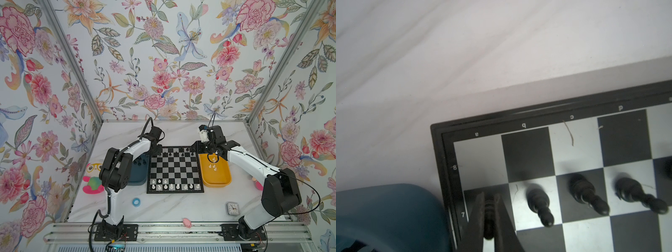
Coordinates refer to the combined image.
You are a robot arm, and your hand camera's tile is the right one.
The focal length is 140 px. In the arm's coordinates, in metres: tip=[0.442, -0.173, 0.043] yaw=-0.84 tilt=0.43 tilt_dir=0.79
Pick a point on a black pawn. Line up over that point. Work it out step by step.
Black pawn: at (489, 218)
Going straight down, the gripper lands at: (489, 193)
Offset right in the picture: about 0.001 m
Offset up in the picture: about 0.001 m
Picture right, in the arm's axes = (cos(yaw), sin(yaw)) = (cos(-0.84), sin(-0.84)) = (0.667, -0.745)
Picture up, in the arm's axes = (-sin(yaw), cos(yaw)) = (0.745, 0.667)
Move = offset right * picture right + offset up * picture up = 0.001 * (0.667, -0.745) + 0.001 * (0.745, 0.667) = (0.001, 0.000) m
New position = tip + move = (0.442, -0.173) + (0.001, 0.000) = (0.443, -0.173) m
Length of the move = sqrt(0.001^2 + 0.000^2) = 0.001 m
Already lined up (within 0.02 m)? 0.001 < 0.02, so yes
